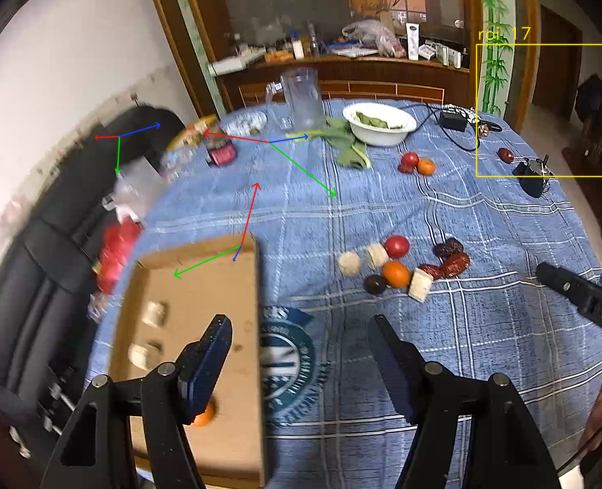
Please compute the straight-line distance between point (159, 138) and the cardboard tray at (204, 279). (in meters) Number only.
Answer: 1.137
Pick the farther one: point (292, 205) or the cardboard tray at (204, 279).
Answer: point (292, 205)
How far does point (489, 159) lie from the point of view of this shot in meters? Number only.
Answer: 0.393
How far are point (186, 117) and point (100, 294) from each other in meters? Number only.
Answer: 1.227
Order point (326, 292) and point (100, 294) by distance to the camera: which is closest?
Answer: point (326, 292)
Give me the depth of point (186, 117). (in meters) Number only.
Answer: 1.378
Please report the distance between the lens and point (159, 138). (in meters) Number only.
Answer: 1.070
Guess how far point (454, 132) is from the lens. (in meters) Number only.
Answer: 0.468
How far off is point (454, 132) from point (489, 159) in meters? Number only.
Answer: 0.119
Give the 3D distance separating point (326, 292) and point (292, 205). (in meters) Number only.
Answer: 0.159
